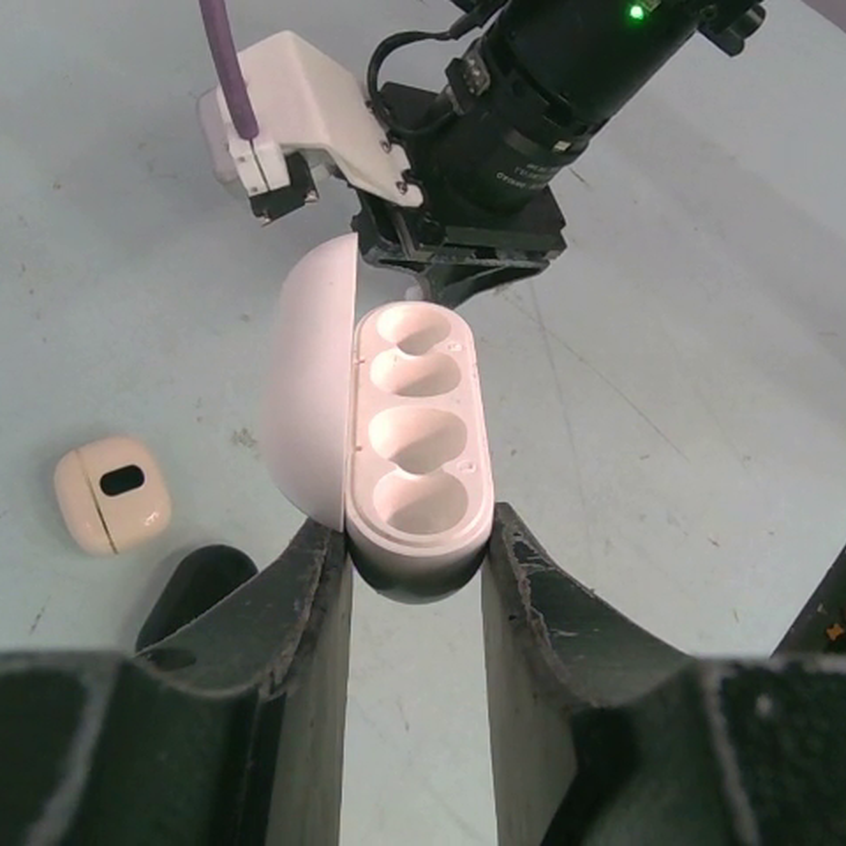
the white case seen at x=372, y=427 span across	4 centimetres
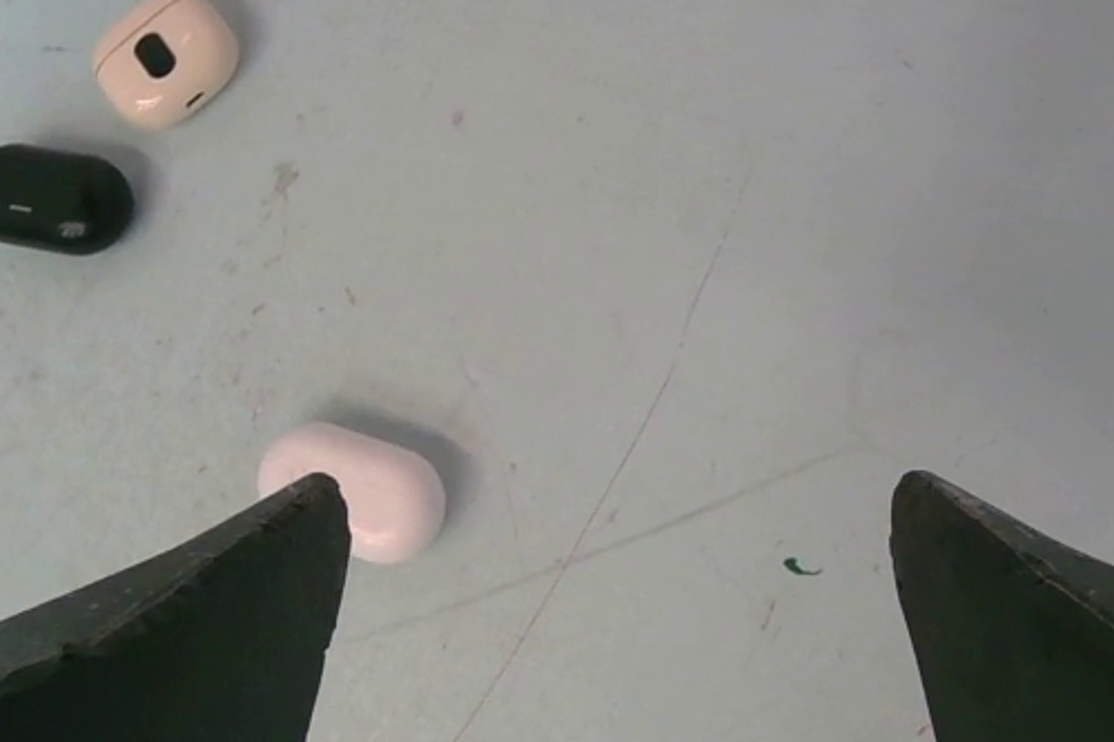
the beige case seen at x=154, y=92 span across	5 centimetres
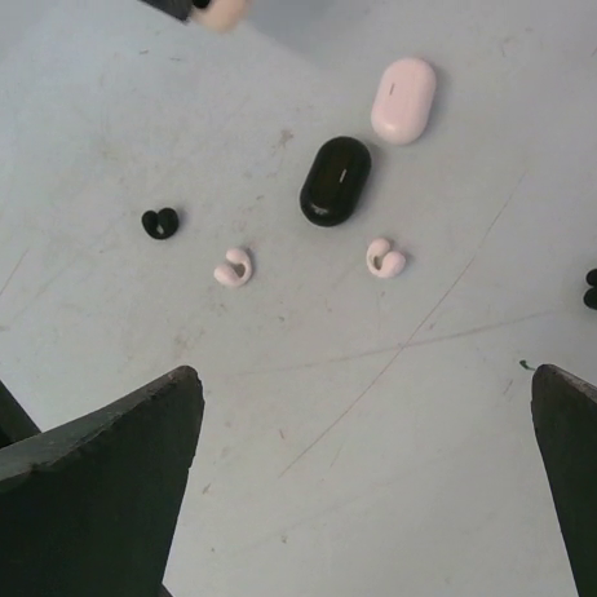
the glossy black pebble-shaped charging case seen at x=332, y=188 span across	4 centimetres
